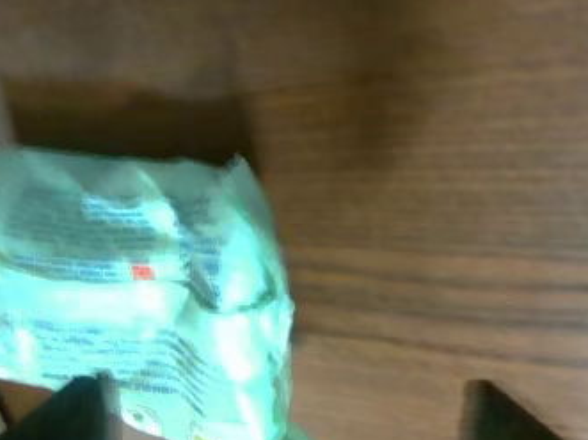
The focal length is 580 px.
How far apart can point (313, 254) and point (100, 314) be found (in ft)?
0.178

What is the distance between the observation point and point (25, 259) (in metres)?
0.130

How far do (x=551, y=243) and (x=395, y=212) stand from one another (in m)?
0.034

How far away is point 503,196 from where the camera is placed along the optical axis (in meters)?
0.123

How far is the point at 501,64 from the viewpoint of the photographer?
0.368ft

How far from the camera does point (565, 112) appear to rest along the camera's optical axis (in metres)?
0.111

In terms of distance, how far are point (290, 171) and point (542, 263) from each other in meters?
0.060

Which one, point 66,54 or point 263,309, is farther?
point 66,54

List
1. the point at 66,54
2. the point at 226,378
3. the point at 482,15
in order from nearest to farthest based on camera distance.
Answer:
the point at 482,15 < the point at 226,378 < the point at 66,54

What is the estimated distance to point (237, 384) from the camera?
0.130 metres

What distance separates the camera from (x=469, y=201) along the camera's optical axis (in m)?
0.127

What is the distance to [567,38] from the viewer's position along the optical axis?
106mm

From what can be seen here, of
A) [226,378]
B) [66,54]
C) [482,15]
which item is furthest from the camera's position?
[66,54]

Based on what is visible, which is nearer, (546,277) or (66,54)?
(546,277)

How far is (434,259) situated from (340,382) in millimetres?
51

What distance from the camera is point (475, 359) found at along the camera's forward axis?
0.144 meters

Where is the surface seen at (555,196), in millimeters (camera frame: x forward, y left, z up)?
(119, -53, 5)

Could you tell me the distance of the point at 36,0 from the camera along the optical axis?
148 millimetres

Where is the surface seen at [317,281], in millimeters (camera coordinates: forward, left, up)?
(153, -6, -16)

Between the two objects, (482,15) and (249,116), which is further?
(249,116)

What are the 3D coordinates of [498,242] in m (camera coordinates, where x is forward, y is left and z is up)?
(0.128, -0.045, -0.005)

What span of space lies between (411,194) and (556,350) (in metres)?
0.049
